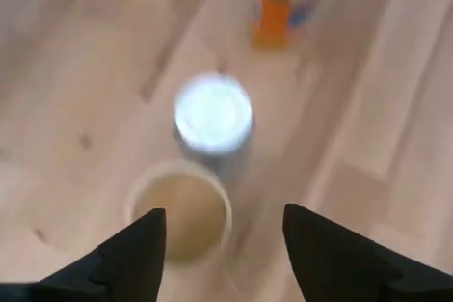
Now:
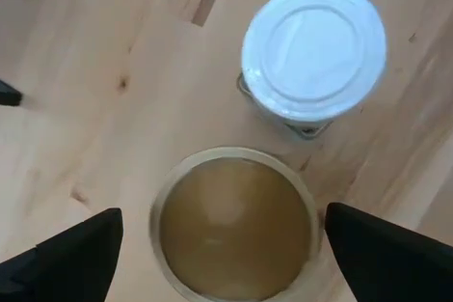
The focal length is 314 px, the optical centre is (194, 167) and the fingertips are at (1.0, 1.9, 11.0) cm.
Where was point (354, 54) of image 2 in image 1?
[236, 116]
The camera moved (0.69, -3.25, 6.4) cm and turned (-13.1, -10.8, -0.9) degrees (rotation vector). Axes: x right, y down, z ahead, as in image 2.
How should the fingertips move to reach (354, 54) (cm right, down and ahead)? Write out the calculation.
Same point in image 1: (236, 116)
Lens distortion: small
Without the rotation = (236, 116) rotated by (13.1, 10.8, 0.9) degrees = (306, 35)
Parallax in x = 306 - 354 = -48 px
Pixels from centre = 306 - 194 = 112 px
Depth = (focal length · move right - pixels from centre · move ahead) / parallax = (314 · 0.69 - 112 · 6.4) / (-48) = (216.66 - 716.8) / (-48) = -500.14 / (-48) = 10.4 cm
Right of the camera = (x - centre x) · depth / focal length = (354 - 194) · 10.4 / 314 = 5.3 cm
Down from the camera = (y - centre y) · depth / focal length = (54 - 167) · 10.4 / 314 = -3.7 cm
From the fingertips = (right, down, depth) - fingertips = (5.3, -3.7, 10.4) - (1.0, 1.9, 11.0) = (4.3, -5.6, -0.6) cm
Is that point where the fingertips would close? no
